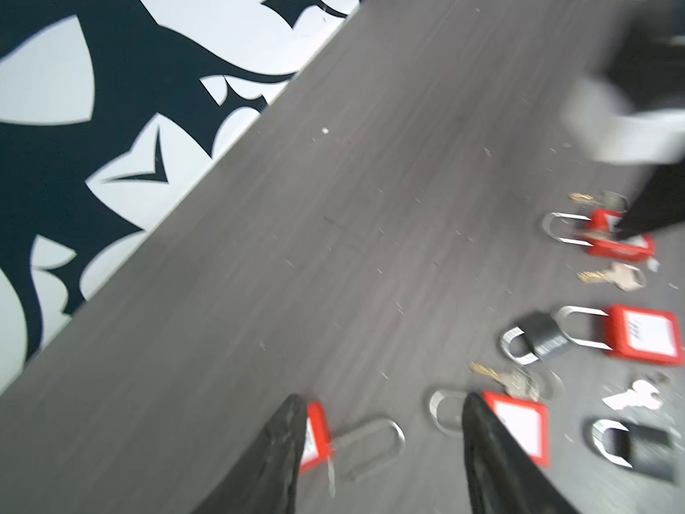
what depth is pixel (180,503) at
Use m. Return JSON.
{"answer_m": 0.279}

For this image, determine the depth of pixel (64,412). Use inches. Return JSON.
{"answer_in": 13.4}

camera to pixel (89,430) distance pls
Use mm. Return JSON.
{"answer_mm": 325}

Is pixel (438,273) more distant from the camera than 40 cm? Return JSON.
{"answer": false}

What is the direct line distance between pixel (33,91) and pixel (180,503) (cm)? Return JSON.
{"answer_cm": 36.1}

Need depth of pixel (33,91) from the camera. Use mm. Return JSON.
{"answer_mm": 298}

